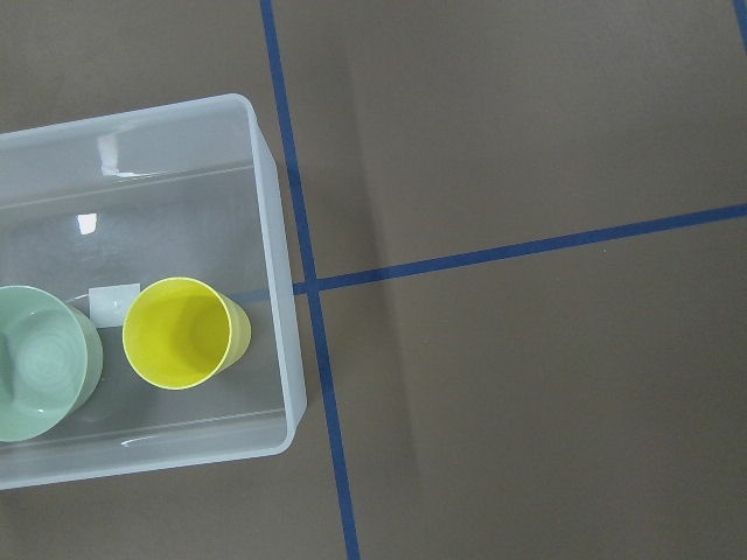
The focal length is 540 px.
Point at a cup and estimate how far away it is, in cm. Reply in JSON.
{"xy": [184, 331], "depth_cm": 43.9}
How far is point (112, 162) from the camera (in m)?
0.44
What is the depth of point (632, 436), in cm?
42.3
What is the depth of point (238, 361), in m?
0.45
